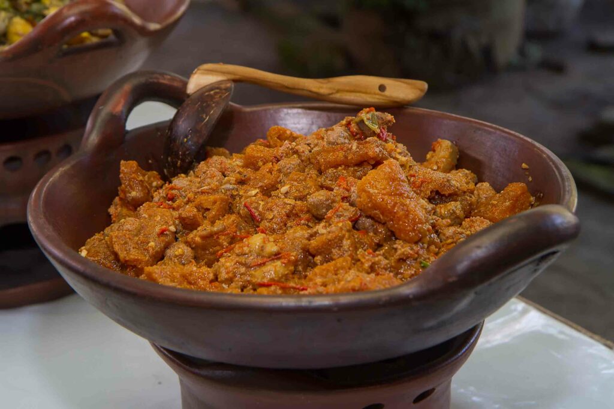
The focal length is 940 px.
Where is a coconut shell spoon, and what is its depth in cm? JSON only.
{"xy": [195, 126], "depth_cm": 64.5}
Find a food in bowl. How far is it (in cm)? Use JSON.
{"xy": [300, 212], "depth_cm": 55.7}
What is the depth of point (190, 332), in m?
0.459
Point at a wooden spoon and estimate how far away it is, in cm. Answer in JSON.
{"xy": [318, 87], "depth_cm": 68.2}
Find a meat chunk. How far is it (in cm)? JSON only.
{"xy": [393, 202], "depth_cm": 52.4}
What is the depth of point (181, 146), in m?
0.645
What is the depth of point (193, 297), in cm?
44.1
